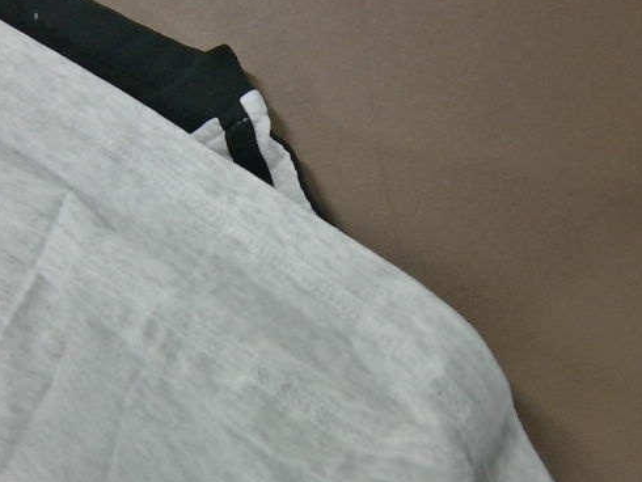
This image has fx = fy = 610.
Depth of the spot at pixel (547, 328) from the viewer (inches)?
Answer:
7.8 in
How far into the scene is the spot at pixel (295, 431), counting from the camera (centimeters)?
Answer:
19.3 cm
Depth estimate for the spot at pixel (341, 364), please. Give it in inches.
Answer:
7.4 in
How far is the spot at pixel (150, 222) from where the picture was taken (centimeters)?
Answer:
22.6 cm
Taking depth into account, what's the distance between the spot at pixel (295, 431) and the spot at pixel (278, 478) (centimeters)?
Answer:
1.9 cm
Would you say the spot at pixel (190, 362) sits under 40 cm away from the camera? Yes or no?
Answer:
Yes
